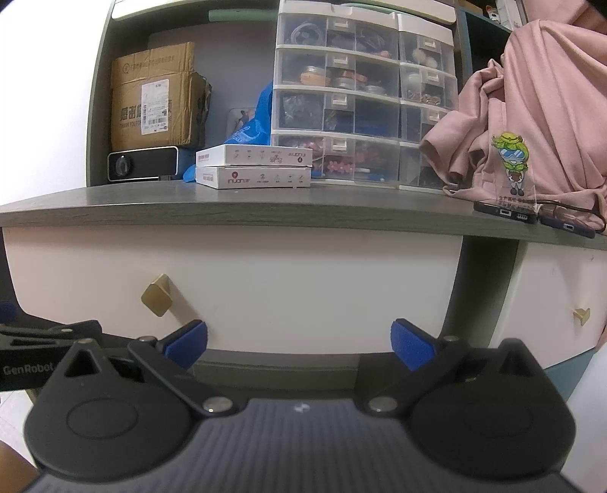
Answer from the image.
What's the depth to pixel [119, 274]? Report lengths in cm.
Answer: 23.1
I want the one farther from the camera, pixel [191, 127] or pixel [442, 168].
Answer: pixel [191, 127]
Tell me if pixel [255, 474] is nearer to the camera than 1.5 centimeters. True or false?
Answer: false
